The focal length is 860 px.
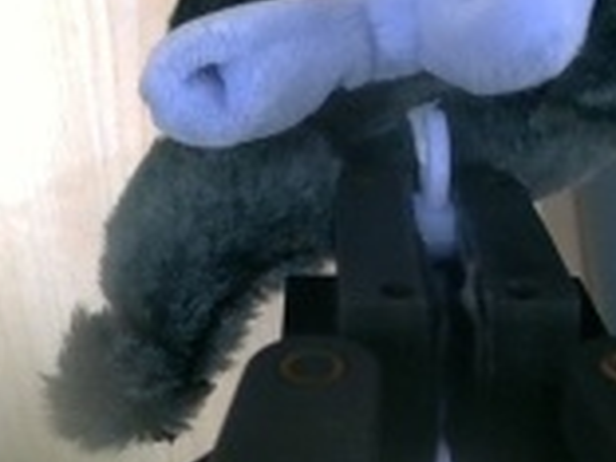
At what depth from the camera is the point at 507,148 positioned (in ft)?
0.361

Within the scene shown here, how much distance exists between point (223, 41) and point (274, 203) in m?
0.024

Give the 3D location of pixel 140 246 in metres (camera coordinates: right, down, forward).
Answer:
(-0.022, 0.002, 0.115)

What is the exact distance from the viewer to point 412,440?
3.11 inches

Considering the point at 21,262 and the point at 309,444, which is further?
the point at 21,262

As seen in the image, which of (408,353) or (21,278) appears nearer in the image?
(408,353)

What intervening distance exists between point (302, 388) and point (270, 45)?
41mm

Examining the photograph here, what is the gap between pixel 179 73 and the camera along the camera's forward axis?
0.309 ft

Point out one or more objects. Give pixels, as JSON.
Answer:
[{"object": "plush toy", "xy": [499, 37]}]

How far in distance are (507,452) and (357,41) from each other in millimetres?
46

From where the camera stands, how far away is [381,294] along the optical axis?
3.06 inches

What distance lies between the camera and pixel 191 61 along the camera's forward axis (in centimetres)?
9.4

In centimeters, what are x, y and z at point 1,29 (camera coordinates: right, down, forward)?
(-7.6, -5.0, 21.4)

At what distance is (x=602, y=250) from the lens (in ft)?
0.667

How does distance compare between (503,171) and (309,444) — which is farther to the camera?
(503,171)

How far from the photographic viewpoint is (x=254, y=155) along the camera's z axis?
0.108 m

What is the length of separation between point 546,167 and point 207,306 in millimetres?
49

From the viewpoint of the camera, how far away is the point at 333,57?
9.5 cm
